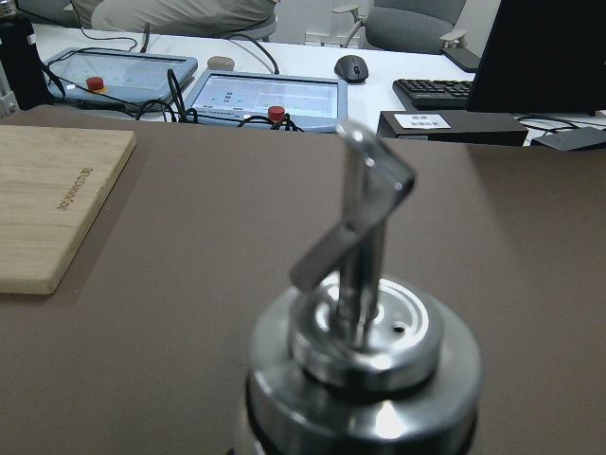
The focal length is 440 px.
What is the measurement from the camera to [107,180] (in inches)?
17.05

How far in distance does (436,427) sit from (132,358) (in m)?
0.221

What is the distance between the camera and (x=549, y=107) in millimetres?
603

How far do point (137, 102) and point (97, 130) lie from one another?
293 mm

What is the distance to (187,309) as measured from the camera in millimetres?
336

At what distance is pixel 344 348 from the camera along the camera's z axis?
162mm

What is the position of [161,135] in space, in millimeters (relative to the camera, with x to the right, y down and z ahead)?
(-175, -112, 538)

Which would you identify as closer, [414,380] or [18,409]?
[414,380]

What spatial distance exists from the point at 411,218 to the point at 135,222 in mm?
269

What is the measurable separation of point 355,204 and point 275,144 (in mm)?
401

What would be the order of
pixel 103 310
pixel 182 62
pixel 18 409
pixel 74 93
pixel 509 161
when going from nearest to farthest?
pixel 18 409 < pixel 103 310 < pixel 509 161 < pixel 74 93 < pixel 182 62

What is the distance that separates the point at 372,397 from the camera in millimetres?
159

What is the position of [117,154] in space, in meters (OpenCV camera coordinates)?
(-0.198, -0.076, 0.467)

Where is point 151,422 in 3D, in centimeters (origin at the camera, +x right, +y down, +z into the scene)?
(-9.4, 12.0, 26.8)

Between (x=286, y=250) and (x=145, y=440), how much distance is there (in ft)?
0.618

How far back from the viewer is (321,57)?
109.7cm

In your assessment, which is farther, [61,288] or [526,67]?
[526,67]

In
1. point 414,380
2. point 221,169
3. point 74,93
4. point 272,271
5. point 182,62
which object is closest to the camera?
point 414,380

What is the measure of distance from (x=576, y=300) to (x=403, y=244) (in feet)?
0.495

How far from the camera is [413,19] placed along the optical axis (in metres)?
1.983

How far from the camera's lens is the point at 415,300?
184 mm

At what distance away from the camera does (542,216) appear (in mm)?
461

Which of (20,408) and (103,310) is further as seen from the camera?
(103,310)
